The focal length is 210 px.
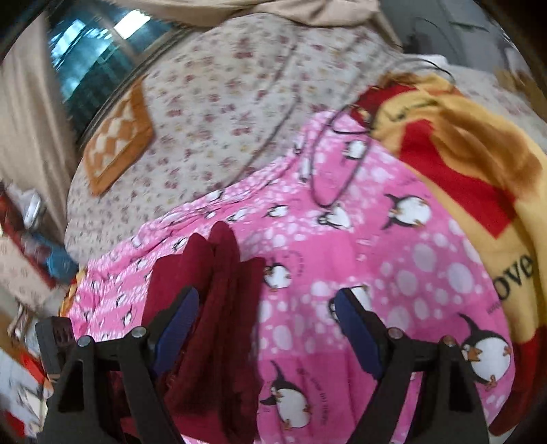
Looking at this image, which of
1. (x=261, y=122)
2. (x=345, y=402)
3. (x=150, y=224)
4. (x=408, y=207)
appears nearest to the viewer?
(x=345, y=402)

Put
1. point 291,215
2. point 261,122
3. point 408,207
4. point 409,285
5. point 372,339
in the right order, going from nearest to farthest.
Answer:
point 372,339, point 409,285, point 408,207, point 291,215, point 261,122

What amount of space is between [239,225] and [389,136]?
292 mm

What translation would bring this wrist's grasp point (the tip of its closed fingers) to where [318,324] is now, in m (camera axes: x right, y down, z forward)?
(0.041, 0.034, 0.018)

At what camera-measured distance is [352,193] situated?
238 millimetres

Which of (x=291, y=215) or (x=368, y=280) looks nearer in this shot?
(x=368, y=280)

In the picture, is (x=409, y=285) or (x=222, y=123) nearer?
(x=409, y=285)

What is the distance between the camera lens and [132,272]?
56.1 cm

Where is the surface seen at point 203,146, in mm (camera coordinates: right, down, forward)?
(-164, -235, 512)

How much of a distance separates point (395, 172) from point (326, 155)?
0.152 metres

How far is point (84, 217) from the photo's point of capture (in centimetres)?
68.3

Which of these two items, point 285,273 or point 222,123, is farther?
point 222,123

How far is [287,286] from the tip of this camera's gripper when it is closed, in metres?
0.086

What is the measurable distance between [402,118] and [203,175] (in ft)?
1.522

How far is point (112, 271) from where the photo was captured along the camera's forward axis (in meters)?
0.661

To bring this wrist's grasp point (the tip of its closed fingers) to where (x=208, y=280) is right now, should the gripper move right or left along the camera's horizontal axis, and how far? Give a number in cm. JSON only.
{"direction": "left", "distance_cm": 5.8}

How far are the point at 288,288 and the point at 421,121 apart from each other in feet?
0.785

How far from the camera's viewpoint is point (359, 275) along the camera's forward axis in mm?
177

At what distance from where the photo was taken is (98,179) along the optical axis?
1.925 feet

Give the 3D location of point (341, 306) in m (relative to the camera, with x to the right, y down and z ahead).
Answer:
(0.041, 0.040, 0.103)

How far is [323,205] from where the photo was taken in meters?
0.279

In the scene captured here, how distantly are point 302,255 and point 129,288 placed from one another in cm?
49.1

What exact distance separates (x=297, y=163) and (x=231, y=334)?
345 mm

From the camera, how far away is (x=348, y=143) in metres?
0.267

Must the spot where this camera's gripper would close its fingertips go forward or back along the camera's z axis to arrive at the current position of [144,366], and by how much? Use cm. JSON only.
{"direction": "back", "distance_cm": 7.8}

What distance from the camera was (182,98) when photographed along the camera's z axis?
46.8 centimetres

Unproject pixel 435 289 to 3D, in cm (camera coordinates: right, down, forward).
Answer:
(12.0, 3.9, 10.6)
